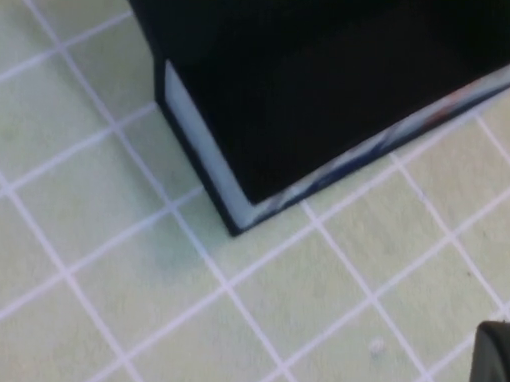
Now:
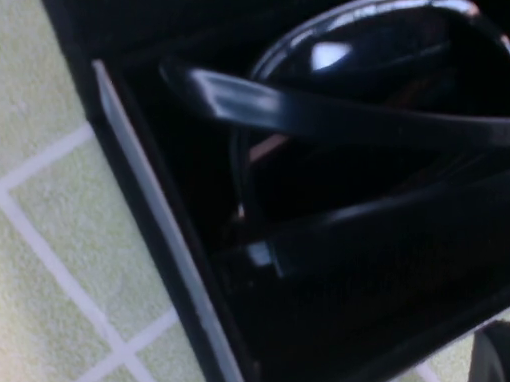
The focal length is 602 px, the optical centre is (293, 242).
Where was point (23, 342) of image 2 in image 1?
[124, 197]
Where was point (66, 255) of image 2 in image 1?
[145, 160]
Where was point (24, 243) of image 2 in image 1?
[126, 153]
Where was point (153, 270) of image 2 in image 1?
[186, 169]
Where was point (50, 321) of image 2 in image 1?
[137, 189]
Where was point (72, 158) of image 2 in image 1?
[149, 116]
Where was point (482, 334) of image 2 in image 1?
on the gripper
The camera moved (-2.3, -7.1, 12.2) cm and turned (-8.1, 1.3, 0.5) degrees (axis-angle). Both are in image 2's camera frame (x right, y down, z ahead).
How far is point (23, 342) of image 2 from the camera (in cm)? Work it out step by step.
In image 1: (124, 197)
Lens distortion: small
With the camera's turn undone = (124, 197) rotated by (8.1, -1.3, -0.5) degrees = (105, 111)
Parallax in y = 111 - 342 = -231 px
Pixels from centre = 111 - 242 = -131 px
Depth = (focal length * move down - pixels from centre * move ahead) / parallax = (602 * (-7.1) - (-131) * 12.2) / (-231) = (-4274.2 - (-1598.2)) / (-231) = -2676 / (-231) = 11.6 cm
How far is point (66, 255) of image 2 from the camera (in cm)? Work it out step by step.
In image 1: (145, 160)
Lens distortion: small
With the camera's turn undone = (145, 160) rotated by (8.1, -1.3, -0.5) degrees = (125, 72)
Parallax in y = 72 - 255 = -183 px
Pixels from centre = 72 - 242 = -170 px
Depth = (focal length * move down - pixels from centre * move ahead) / parallax = (602 * (-7.1) - (-170) * 12.2) / (-183) = (-4274.2 - (-2074)) / (-183) = -2200.2 / (-183) = 12.0 cm
